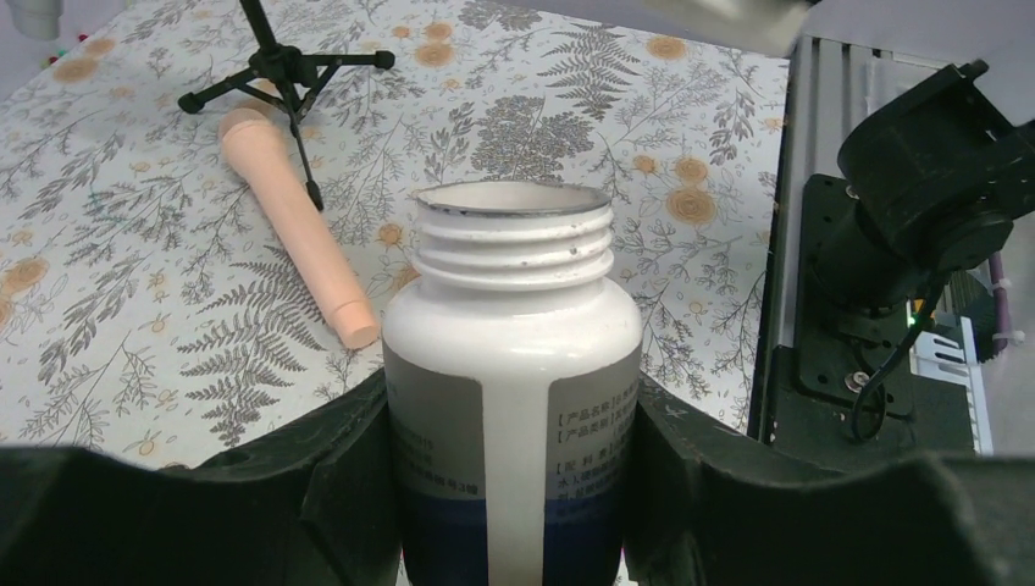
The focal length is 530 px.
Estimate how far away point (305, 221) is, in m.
0.374
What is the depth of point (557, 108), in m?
0.487
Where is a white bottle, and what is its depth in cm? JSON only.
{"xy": [515, 326], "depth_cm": 8.2}
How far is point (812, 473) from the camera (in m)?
0.068
